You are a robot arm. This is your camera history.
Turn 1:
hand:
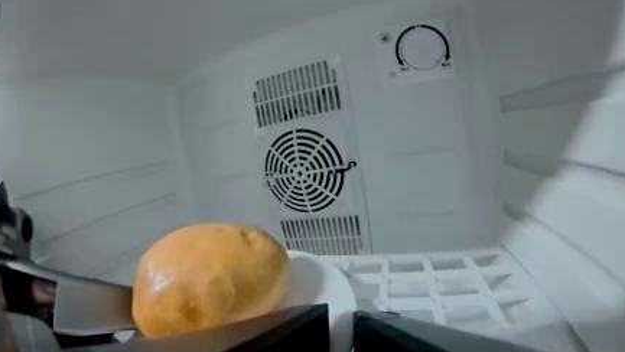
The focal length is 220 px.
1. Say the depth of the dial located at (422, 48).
Close to 0.154m.
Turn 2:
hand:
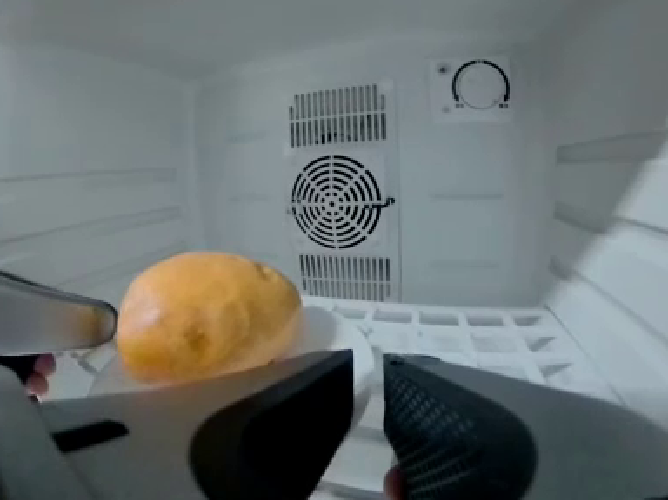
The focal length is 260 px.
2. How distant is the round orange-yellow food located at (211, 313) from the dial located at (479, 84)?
Approximately 0.228m.
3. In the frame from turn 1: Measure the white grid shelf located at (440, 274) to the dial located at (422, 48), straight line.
Best guess: 0.185m.
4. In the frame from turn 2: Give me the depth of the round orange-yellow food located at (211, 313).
Roughly 0.093m.
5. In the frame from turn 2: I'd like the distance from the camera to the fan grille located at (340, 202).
0.211m or so.
